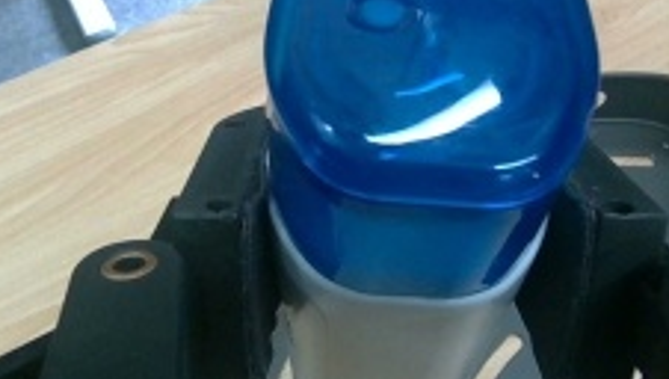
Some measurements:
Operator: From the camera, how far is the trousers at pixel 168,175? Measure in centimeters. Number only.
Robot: not found
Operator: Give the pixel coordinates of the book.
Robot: no book in this image
Operator: Is distance camera to the spot at pixel 557,247 smaller than 20 cm? Yes or no?
Robot: yes
Operator: camera to the blue-capped bottle at pixel 421,102 distance pls
Measure in centimeters. Number only.
Robot: 7.2
